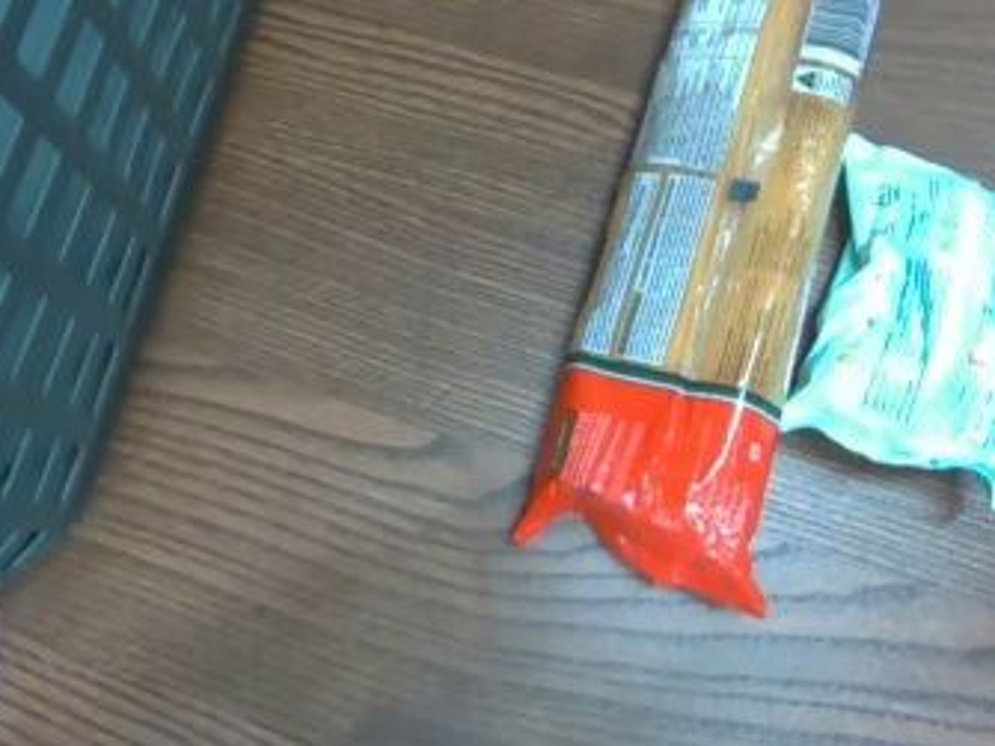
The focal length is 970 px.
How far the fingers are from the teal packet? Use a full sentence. Distance from the claw tips to the teal packet is estimated at 28.6 centimeters.
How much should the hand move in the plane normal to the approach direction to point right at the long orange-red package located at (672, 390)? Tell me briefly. You'd move 6.5 centimeters to the right and 10.2 centimeters down.
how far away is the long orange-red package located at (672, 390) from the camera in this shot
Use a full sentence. The camera sees the long orange-red package at a depth of 33.3 centimeters.
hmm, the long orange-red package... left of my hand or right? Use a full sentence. To grasp the long orange-red package, the jaws have to slide right.
